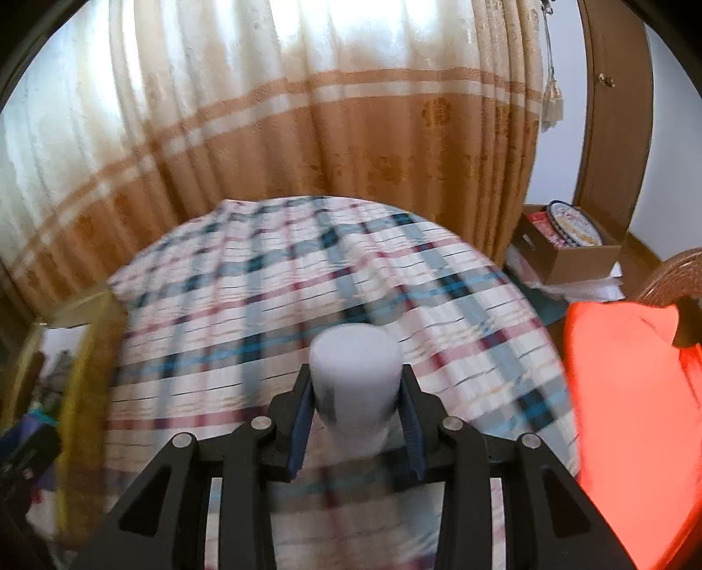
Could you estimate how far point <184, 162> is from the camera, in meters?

Approximately 0.417 m

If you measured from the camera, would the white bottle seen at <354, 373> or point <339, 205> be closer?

The white bottle seen at <354, 373>

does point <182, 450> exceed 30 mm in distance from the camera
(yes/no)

Yes

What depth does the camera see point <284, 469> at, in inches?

Approximately 2.5 in

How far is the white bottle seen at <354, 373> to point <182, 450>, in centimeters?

Approximately 6.4 cm

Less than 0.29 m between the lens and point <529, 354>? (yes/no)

Yes

